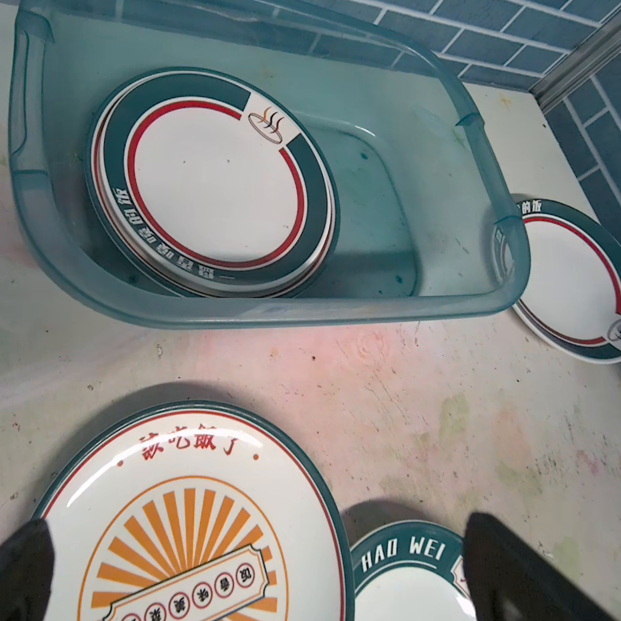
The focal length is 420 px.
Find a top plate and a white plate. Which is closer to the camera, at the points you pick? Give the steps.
Top plate: pixel (583, 286), depth ≈ 47.3 cm
White plate: pixel (191, 515), depth ≈ 25.1 cm
Depths: 25.1 < 47.3
Answer: white plate
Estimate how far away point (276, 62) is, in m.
0.432
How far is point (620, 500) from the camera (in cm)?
39.2
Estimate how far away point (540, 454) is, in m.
0.374
